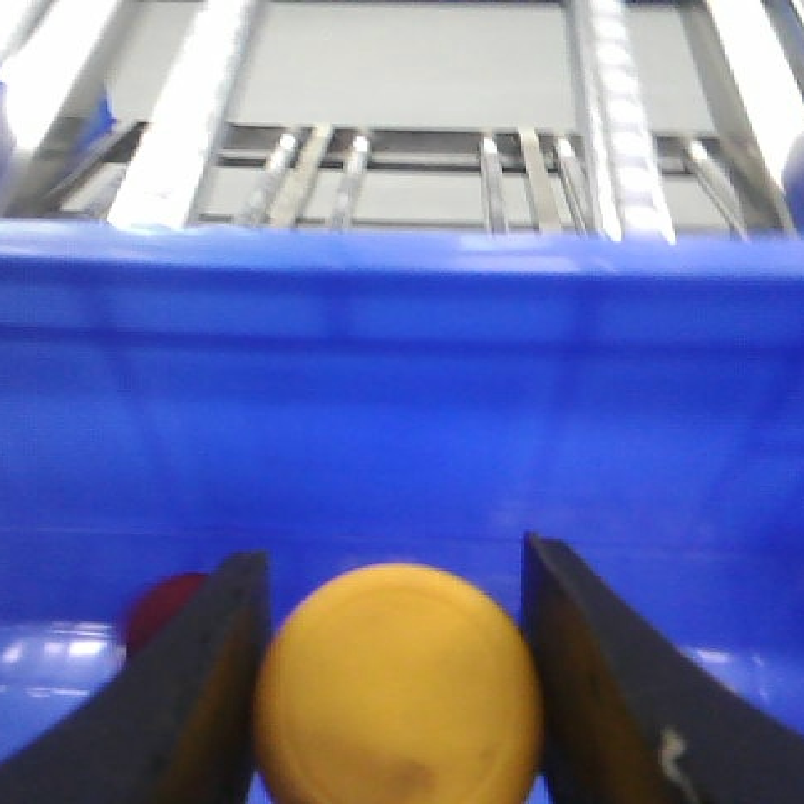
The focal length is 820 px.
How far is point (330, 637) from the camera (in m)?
0.104
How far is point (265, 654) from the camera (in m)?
0.105
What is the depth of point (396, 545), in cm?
34.4
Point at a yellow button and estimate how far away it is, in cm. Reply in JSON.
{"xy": [397, 695], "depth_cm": 10.0}
